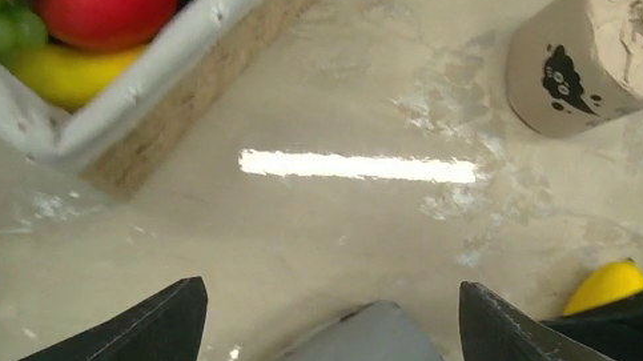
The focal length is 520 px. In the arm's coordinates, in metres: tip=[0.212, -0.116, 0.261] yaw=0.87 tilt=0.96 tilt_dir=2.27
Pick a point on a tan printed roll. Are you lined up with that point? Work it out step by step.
Tan printed roll: pixel (614, 47)
Where the gripper would land if lowered vertically: (265, 271)
Gap right in the picture ~ 0.219 m
Gap up in the picture ~ 0.150 m
Picture right, in the arm's axes = (cos(yaw), sin(yaw)) = (cos(0.87), sin(0.87)) = (0.645, 0.764)
Picture up, in the arm's axes = (-sin(yaw), cos(yaw)) = (-0.764, 0.645)
Move = gap right * picture right + gap up * picture up = 0.219 * (0.645, 0.764) + 0.150 * (-0.764, 0.645) = (0.027, 0.264) m
Target = tip + move = (0.212, -0.116) + (0.027, 0.264) = (0.239, 0.148) m
Length of the move = sqrt(0.027**2 + 0.264**2) = 0.265 m
Lined up (within 0.02 m)? 0.265 >= 0.02, so no
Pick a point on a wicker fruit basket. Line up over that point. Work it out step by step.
Wicker fruit basket: pixel (105, 143)
Where the gripper would land if lowered vertically: (265, 271)
Gap right in the picture ~ -0.078 m
Gap up in the picture ~ 0.057 m
Picture right, in the arm's axes = (cos(yaw), sin(yaw)) = (cos(0.87), sin(0.87)) = (0.645, 0.764)
Picture up, in the arm's axes = (-sin(yaw), cos(yaw)) = (-0.764, 0.645)
Move = gap right * picture right + gap up * picture up = -0.078 * (0.645, 0.764) + 0.057 * (-0.764, 0.645) = (-0.094, -0.023) m
Target = tip + move = (0.212, -0.116) + (-0.094, -0.023) = (0.118, -0.139) m
Length of the move = sqrt((-0.094)**2 + (-0.023)**2) = 0.097 m
Lined up already (within 0.02 m)? 0.097 >= 0.02, so no
